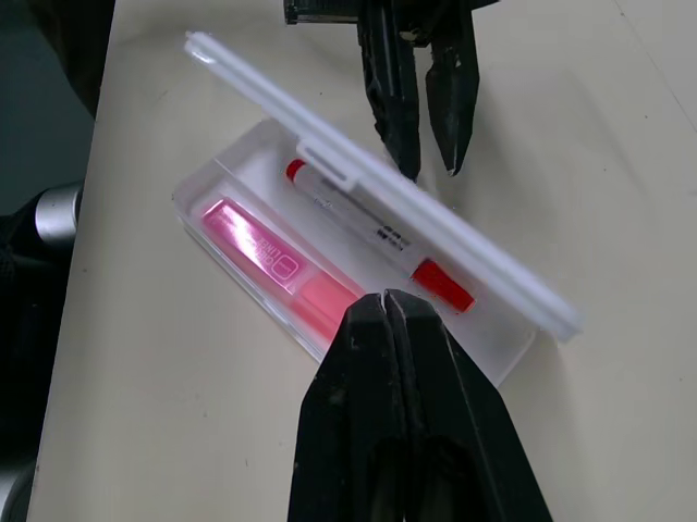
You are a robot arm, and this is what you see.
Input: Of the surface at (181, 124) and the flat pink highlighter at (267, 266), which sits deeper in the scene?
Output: the surface at (181, 124)
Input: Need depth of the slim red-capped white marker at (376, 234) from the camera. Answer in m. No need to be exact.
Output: around 0.23 metres
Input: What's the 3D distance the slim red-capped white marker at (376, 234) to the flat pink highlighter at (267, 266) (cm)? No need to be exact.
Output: around 6 centimetres
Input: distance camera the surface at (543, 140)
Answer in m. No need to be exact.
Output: around 0.25 metres
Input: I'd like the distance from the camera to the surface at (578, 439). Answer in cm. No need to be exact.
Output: around 19 centimetres
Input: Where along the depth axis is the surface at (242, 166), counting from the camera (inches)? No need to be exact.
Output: around 10 inches
